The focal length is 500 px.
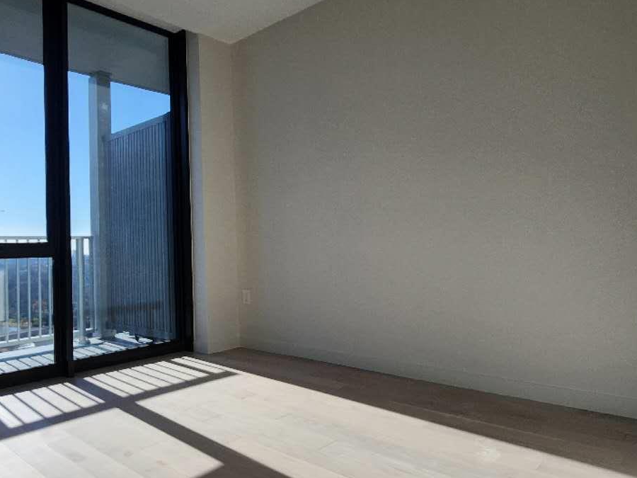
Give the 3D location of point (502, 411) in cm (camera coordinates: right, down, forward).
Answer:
(84, 81, 256)

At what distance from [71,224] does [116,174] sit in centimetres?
57

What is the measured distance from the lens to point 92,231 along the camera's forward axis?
3266mm

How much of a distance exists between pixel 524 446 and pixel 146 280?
8.68 ft

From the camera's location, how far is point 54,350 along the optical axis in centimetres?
299

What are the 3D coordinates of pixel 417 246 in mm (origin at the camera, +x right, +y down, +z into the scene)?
(551, 37, 3093)

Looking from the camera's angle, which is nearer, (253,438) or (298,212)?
(253,438)

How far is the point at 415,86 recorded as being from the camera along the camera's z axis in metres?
3.07

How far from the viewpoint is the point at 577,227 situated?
259 centimetres

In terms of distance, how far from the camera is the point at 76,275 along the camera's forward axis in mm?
3167

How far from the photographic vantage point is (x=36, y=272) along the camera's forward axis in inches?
114

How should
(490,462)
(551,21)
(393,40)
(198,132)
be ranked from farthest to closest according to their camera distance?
(198,132)
(393,40)
(551,21)
(490,462)

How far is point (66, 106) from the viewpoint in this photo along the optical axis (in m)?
2.99

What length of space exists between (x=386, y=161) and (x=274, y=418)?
1.69 meters

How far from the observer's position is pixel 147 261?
12.0ft

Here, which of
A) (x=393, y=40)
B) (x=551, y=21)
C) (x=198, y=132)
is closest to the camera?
(x=551, y=21)

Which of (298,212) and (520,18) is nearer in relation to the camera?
(520,18)

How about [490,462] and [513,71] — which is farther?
[513,71]

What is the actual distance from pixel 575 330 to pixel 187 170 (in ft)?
9.10

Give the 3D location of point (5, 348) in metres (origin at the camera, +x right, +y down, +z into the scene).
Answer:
(-1.94, 0.68, 2.81)

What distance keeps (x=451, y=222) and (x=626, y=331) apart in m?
0.93

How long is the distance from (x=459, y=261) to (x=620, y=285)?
2.38 feet

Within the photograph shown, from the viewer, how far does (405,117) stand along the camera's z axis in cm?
311
